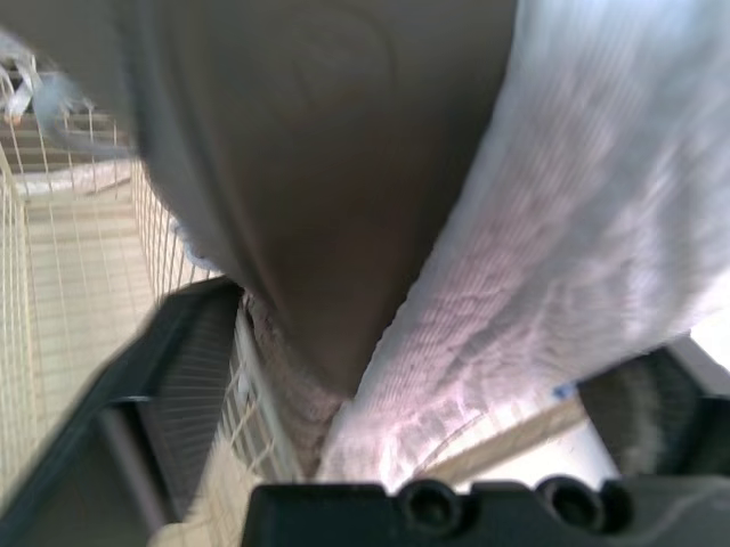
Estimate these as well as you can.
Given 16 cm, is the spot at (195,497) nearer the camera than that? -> Yes
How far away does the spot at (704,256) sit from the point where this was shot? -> Somewhere near 6.1 cm.
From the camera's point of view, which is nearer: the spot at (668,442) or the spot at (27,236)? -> That would be the spot at (668,442).
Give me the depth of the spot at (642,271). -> 6.1 cm or so.
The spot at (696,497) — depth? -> 5.0 cm, roughly.
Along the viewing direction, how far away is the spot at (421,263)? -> That's 6.6 cm.
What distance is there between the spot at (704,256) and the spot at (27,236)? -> Around 40.6 cm.
